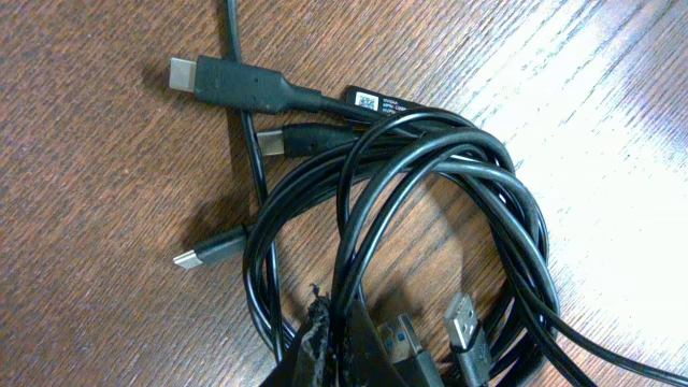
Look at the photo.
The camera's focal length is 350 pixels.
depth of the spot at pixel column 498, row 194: 4in.
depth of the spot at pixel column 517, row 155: 5in.
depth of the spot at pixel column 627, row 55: 5in.
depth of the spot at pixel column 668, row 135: 5in.
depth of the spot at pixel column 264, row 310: 4in.
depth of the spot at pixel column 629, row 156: 5in.
